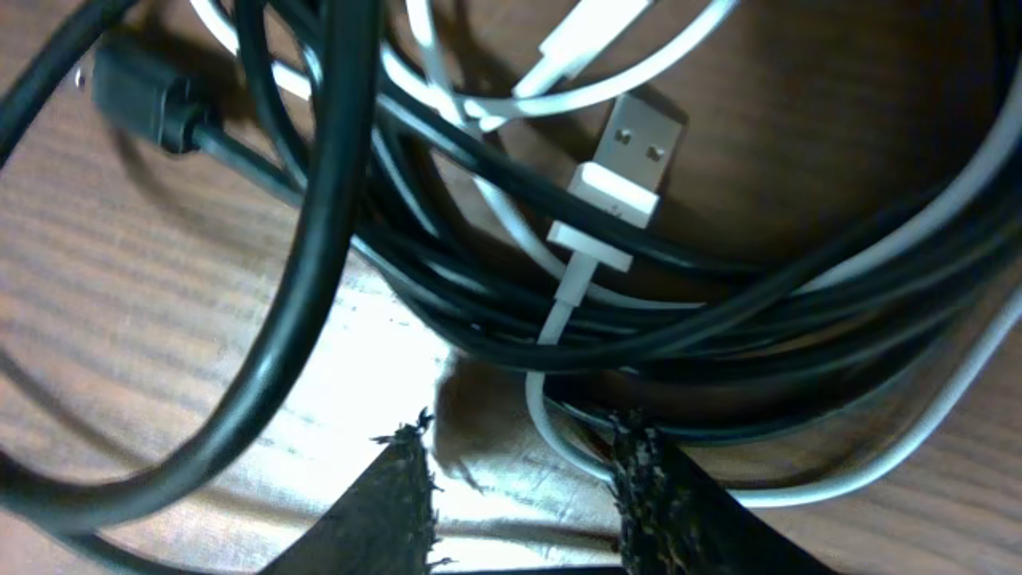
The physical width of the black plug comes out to 15 mm.
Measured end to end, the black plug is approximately 22 mm.
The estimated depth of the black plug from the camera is 93 mm.
